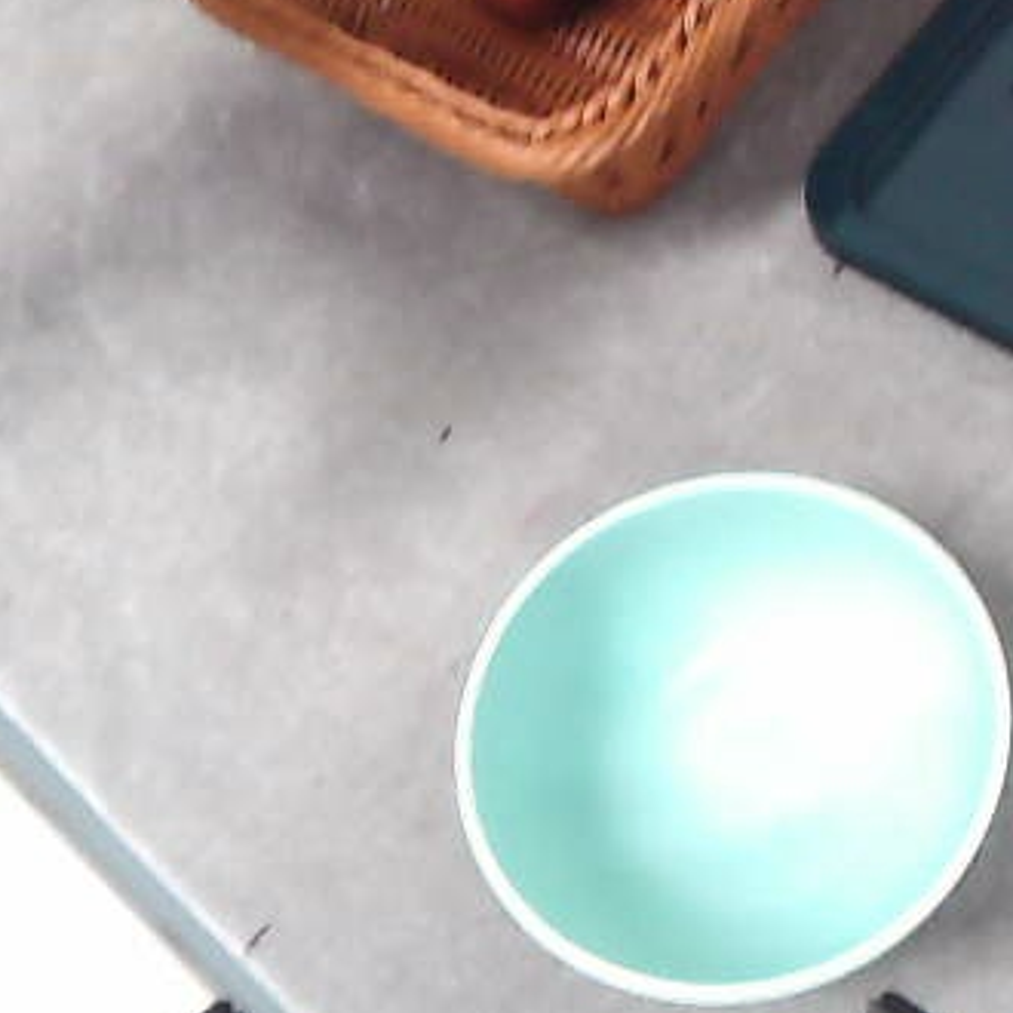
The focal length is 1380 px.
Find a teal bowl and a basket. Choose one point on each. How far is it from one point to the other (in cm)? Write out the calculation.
Teal bowl: pixel (732, 722), depth ≈ 35.7 cm
Basket: pixel (603, 102), depth ≈ 35.8 cm
Offset across the image ≈ 16.3 cm
Depth offset = 35.8 − 35.7 = 0.1 cm
Straight-line distance = √(offset across the image² + depth offset²) = √(16.3² + 0.1²) = 16.3 cm
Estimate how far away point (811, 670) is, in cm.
35.4
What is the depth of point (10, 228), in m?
0.512
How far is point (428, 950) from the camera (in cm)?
36.1
